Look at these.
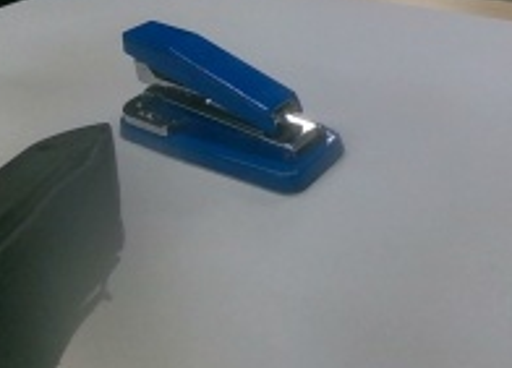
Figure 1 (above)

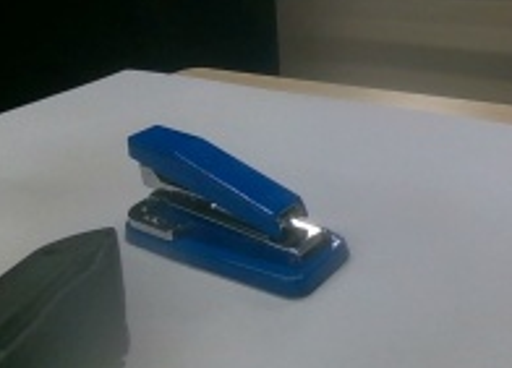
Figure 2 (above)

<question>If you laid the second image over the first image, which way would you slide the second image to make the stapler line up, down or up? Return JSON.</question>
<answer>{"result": "up"}</answer>
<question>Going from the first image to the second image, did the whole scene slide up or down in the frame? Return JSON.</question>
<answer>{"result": "down"}</answer>
